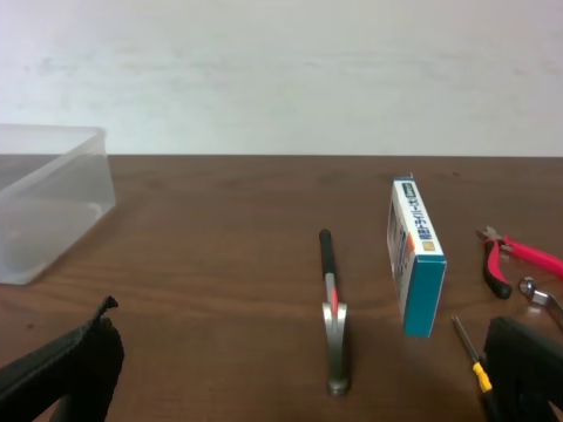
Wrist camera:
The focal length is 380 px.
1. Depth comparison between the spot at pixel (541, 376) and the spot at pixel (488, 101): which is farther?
spot at pixel (488, 101)
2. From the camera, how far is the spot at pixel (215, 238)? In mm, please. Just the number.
428
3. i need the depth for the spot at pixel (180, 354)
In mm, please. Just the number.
297
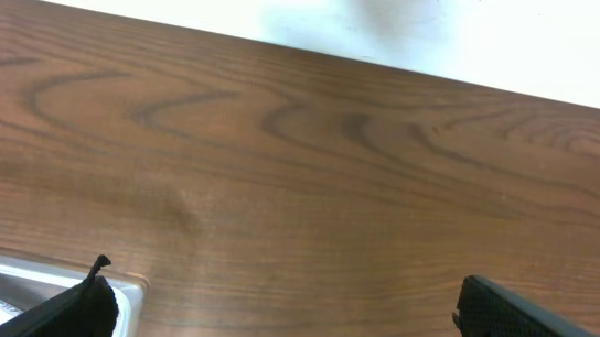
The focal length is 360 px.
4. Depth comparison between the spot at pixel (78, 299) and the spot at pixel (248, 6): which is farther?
spot at pixel (248, 6)
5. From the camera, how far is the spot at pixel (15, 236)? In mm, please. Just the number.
318
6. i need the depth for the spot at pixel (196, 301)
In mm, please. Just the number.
339
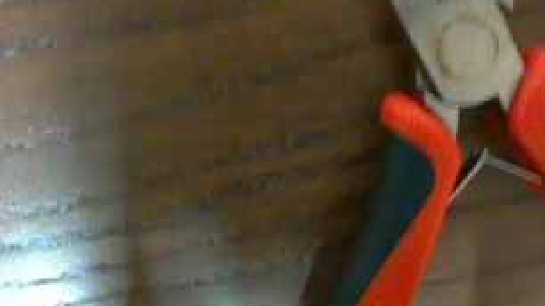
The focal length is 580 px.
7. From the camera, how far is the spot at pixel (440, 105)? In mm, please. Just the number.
83
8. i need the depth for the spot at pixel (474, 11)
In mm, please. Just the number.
81
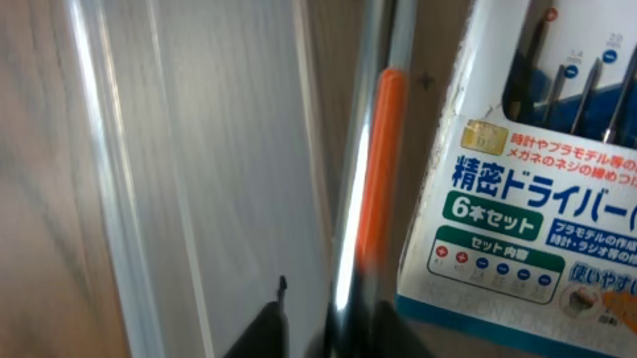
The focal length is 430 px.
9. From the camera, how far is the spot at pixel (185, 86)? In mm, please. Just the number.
174
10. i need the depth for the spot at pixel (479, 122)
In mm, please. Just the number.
125
